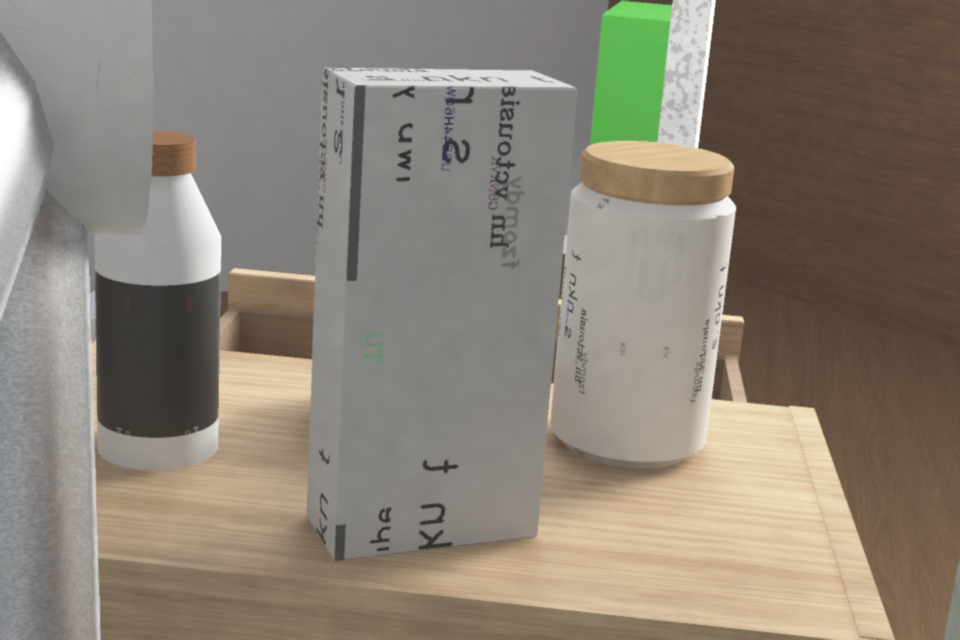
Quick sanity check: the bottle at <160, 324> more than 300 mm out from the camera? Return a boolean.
true
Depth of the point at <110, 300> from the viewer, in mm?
588 mm
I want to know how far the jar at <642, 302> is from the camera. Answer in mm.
614 mm
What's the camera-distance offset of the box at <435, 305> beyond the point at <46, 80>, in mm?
161 mm
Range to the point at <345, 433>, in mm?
524 mm
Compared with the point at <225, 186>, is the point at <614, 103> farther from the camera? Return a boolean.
false
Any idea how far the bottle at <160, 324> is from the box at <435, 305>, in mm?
132 mm
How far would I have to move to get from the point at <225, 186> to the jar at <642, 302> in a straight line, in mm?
3930 mm
